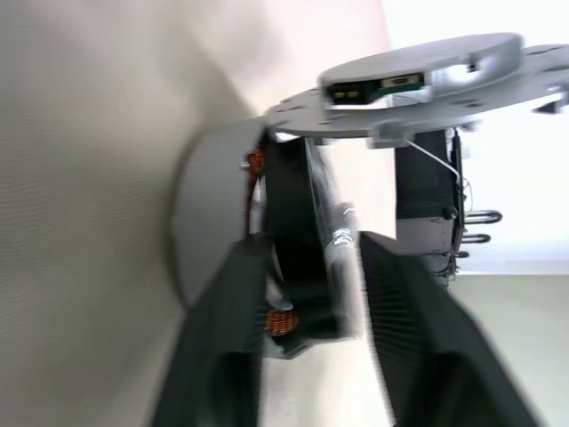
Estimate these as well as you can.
**Question:** whether point column 234, row 92 is farther from the viewer than point column 65, row 256
Reply YES or NO.
**Answer:** YES

**Question:** Compute the depth of point column 238, row 246 in camera coordinates.
**Answer:** 0.083 m

**Question:** Tell me the distance between point column 130, row 159 and point column 16, row 241.
**Answer:** 0.035 m

**Question:** Which is closer to where the photo was taken from, point column 130, row 159 or point column 16, row 241?
**Answer:** point column 16, row 241

**Question:** Farther one, point column 173, row 267 or point column 453, row 64?
**Answer:** point column 173, row 267

**Question:** What distance is there between point column 173, row 267 and point column 453, row 64?
**Answer:** 0.094 m

**Question:** how far is point column 238, row 246 from point column 234, row 92 in real life
**Answer:** 0.085 m

